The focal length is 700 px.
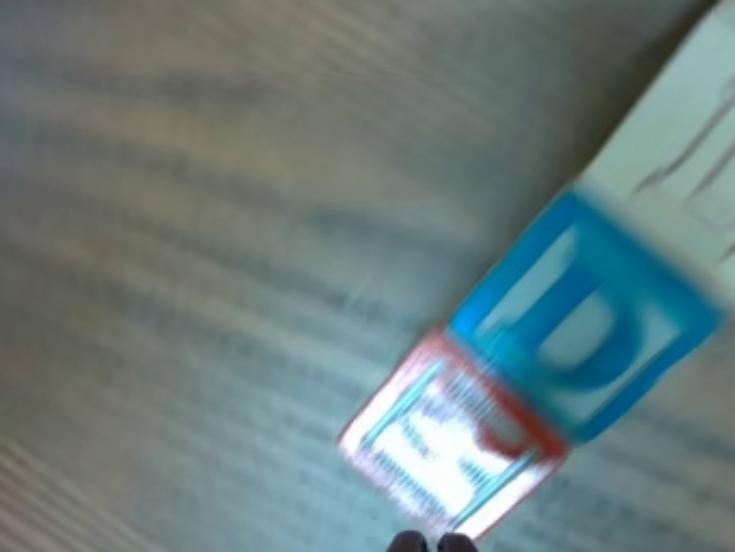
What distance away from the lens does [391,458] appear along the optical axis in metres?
0.118

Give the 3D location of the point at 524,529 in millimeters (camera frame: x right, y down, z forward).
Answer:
(34, 54, 145)

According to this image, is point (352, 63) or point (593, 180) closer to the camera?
point (593, 180)

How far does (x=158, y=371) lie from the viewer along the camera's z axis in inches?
6.73

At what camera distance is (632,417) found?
0.131 metres

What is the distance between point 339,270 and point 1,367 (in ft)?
0.336

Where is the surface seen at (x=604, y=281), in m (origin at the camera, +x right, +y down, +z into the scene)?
(0.034, 0.001, 0.098)

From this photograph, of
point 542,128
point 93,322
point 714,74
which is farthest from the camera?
point 93,322

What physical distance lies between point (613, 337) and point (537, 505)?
0.059m

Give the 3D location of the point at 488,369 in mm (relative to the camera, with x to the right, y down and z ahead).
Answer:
(19, 15, 108)

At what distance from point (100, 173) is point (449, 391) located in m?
0.099

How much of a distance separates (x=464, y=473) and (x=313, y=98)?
77 mm

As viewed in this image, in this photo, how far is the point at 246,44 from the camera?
14.3 cm

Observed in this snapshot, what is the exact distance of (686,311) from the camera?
95 mm

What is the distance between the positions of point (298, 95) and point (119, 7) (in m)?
0.043

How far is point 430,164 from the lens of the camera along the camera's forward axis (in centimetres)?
13.5

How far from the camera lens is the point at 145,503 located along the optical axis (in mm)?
183

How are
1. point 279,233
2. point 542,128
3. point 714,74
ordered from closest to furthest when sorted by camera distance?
point 714,74 < point 542,128 < point 279,233

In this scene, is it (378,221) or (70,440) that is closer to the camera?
(378,221)

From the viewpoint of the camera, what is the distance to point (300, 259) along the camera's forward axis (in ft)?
0.492

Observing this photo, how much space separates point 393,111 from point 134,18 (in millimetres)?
59

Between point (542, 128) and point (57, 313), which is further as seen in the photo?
point (57, 313)

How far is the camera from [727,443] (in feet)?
0.411
